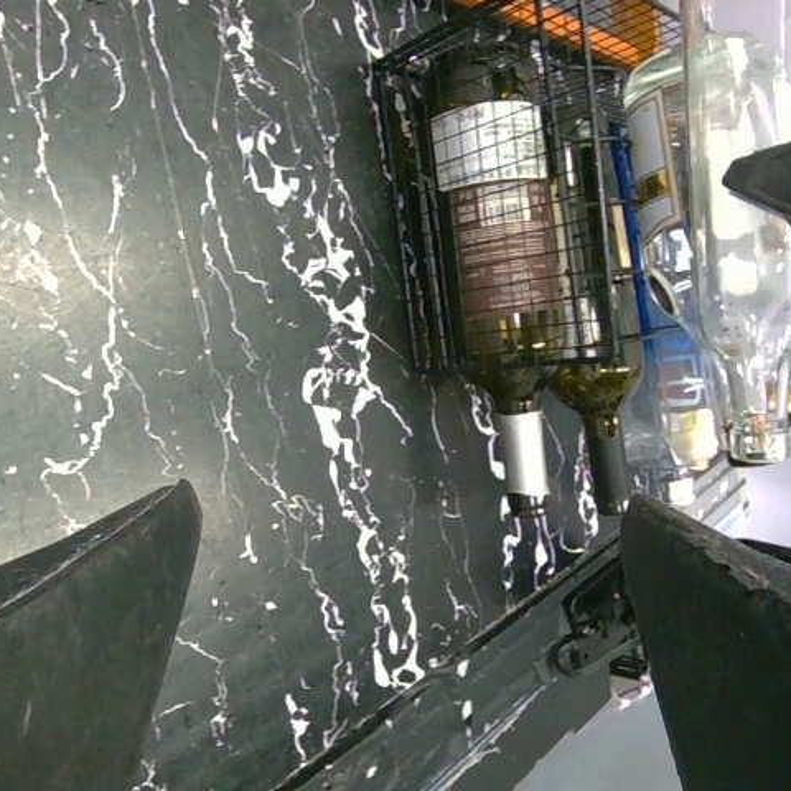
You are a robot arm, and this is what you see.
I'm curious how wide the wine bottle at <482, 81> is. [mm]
66
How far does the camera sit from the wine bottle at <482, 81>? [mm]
420
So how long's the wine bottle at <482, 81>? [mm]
297
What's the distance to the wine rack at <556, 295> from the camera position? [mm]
435
